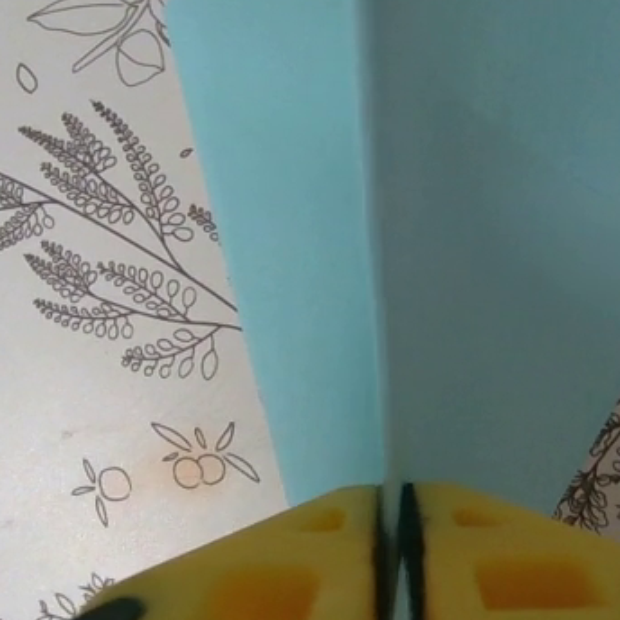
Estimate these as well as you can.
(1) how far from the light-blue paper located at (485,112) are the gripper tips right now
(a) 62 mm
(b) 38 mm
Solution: a
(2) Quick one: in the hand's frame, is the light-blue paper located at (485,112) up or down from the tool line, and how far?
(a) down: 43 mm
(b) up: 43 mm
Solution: b
